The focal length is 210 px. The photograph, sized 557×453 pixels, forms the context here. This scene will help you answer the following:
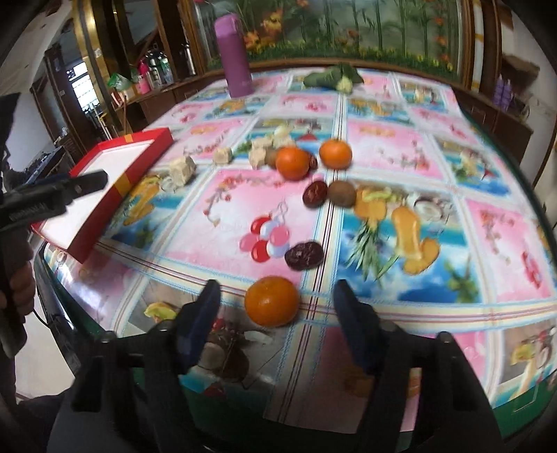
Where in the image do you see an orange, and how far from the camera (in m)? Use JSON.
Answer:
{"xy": [272, 306], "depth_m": 0.106}

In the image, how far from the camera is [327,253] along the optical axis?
0.506 feet

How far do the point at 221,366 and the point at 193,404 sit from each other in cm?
3.5

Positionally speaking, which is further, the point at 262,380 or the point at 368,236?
the point at 368,236

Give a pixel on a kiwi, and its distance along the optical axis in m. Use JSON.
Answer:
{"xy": [342, 192], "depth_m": 0.169}

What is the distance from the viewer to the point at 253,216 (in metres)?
0.189

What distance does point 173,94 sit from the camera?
3.932 feet

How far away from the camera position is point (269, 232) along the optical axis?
0.175 meters

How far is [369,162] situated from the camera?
0.220 meters

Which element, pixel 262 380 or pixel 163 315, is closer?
pixel 262 380

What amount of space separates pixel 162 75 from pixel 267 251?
77.26 inches

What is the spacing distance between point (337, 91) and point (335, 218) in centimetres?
39.9

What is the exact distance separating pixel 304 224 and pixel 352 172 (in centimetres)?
8.9

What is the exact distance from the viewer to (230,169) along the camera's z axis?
0.244 meters

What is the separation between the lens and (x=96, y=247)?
195mm

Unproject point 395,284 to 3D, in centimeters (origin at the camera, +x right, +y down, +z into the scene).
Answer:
(8.3, 3.8, 12.9)

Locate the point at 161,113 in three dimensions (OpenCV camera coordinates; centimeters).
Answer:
(-91.2, -92.7, 135.4)

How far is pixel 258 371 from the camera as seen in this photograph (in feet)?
0.346

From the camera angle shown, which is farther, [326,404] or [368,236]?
[368,236]
